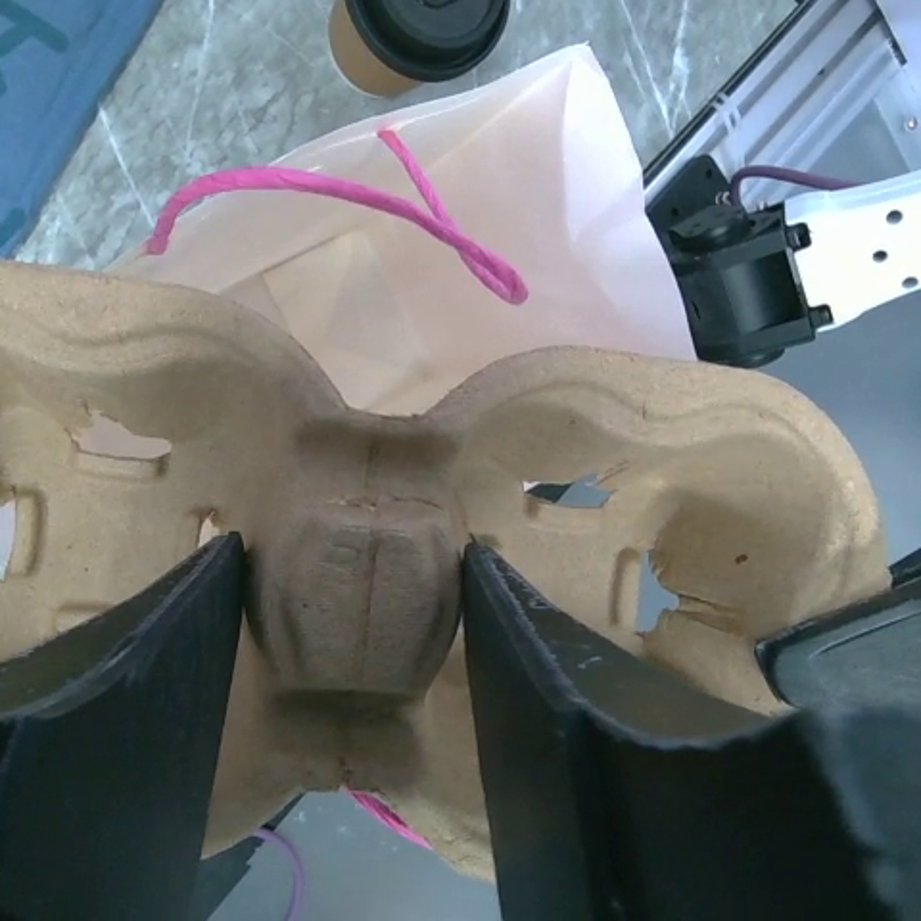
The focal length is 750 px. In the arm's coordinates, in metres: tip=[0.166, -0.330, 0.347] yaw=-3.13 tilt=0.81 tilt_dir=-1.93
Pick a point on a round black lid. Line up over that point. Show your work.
Round black lid: pixel (430, 39)
Going straight down, the gripper lands at: (353, 554)
Gap right in the picture ≈ 0.112 m
Gap up in the picture ≈ 0.196 m
Picture right, in the arm's axes = (cos(yaw), sin(yaw)) = (cos(-3.13), sin(-3.13)) = (-1.000, -0.012)
Picture up, in the arm's axes = (-sin(yaw), cos(yaw)) = (0.012, -1.000)
Move = gap right × picture right + gap up × picture up = 0.112 × (-1.000, -0.012) + 0.196 × (0.012, -1.000) = (-0.110, -0.197) m
Goal = tip + move = (0.166, -0.330) + (-0.110, -0.197) = (0.056, -0.527) m
Length of the move = √((-0.110)² + (-0.197)²) = 0.226 m
Lined up before moving (within 0.02 m)? 0.226 ≥ 0.02, so no
